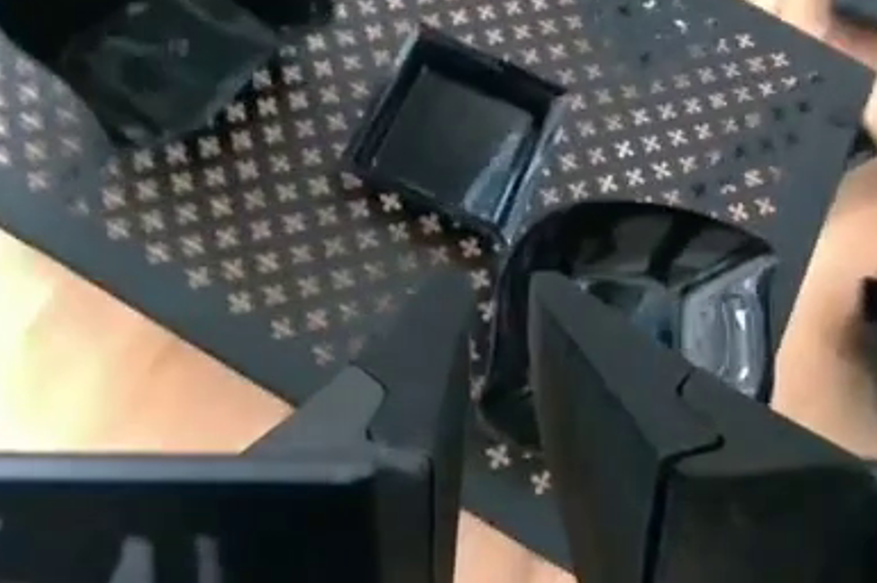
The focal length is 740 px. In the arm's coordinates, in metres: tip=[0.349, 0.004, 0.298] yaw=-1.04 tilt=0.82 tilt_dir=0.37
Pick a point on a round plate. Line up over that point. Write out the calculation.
Round plate: pixel (664, 294)
Where the gripper would land: (366, 472)
Offset right in the image ≈ 0.081 m
Offset up in the image ≈ 0.041 m
Image right, in the arm's axes = (cos(yaw), sin(yaw)) = (cos(-1.04), sin(-1.04)) = (0.506, -0.862)
Image up, in the arm's axes = (-sin(yaw), cos(yaw)) = (0.862, 0.506)
Move = offset right × image right + offset up × image up = 0.081 × (0.506, -0.862) + 0.041 × (0.862, 0.506) = (0.076, -0.049) m
New position = tip + move = (0.349, 0.004) + (0.076, -0.049) = (0.425, -0.045) m
Distance to move = √(0.076² + (-0.049)²) = 0.090 m
Lined up already (within 0.02 m)? 0.090 ≥ 0.02, so no
